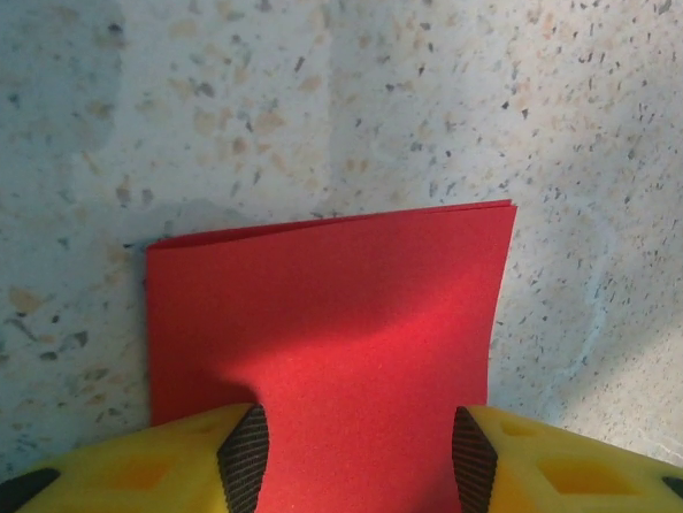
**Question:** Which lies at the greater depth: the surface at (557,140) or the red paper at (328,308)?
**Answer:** The surface at (557,140) sits farther back.

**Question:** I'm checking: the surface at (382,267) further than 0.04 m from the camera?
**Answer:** yep

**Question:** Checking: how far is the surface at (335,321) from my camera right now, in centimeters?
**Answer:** The depth is 9.5 cm.

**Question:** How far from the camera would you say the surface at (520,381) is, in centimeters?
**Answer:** 15.5 cm from the camera.

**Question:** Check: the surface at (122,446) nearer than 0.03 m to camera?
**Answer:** nope

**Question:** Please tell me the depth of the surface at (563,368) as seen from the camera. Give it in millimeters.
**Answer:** I'd say 173 mm.

